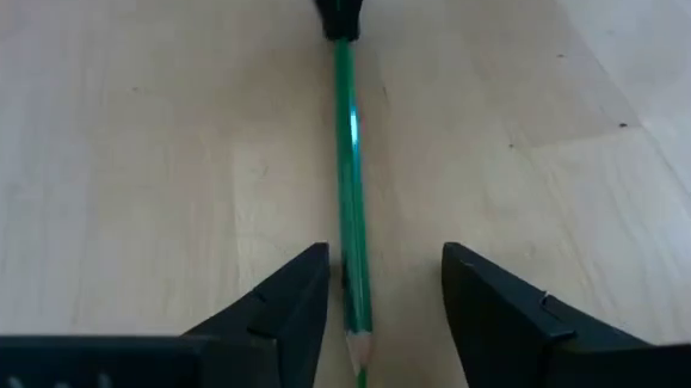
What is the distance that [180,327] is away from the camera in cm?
10.4

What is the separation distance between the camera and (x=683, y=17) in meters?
0.152

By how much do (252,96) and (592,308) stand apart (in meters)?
0.125

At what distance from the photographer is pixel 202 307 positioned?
0.106m

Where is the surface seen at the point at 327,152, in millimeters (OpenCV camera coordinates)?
(-6, -14, 128)

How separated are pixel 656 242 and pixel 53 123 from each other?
200 millimetres

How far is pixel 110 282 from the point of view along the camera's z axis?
0.110 m

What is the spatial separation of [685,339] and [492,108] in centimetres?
8.5

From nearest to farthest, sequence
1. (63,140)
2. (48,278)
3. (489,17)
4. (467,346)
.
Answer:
1. (467,346)
2. (48,278)
3. (63,140)
4. (489,17)

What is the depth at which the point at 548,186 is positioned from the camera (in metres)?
0.120

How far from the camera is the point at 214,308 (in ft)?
0.348

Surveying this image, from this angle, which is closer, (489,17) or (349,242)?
(349,242)

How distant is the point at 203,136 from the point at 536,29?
134mm

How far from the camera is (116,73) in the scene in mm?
146

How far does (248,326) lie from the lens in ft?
0.198

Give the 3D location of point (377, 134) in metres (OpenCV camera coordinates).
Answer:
(0.011, -0.020, 0.130)

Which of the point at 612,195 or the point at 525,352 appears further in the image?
the point at 612,195

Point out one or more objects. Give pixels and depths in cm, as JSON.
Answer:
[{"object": "green pencil", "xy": [349, 188], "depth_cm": 11.8}]
